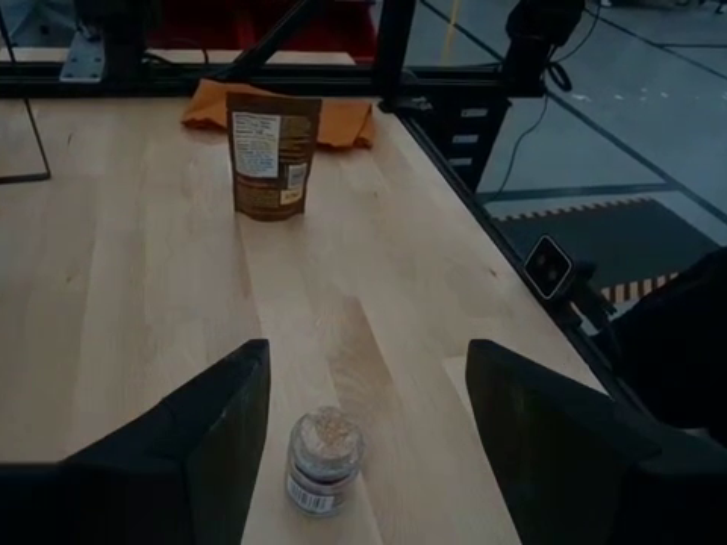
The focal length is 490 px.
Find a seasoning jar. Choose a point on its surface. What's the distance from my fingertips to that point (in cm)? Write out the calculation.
Where the fingertips would meet: pixel (371, 362), depth ≈ 11.0 cm
Seasoning jar: pixel (327, 445), depth ≈ 25.3 cm
Ahead = object depth - fingertip depth = 25.3 - 11.0 = 14.3 cm
Right of the fingertips ≈ -0.9 cm
Down from the fingertips ≈ 6.8 cm
Total distance = √(ahead² + right² + down²) = √(14.3² + (-0.9)² + 6.8²) = 15.9 cm
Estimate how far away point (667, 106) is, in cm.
300.4
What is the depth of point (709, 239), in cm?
196.4
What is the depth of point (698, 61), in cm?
378.3
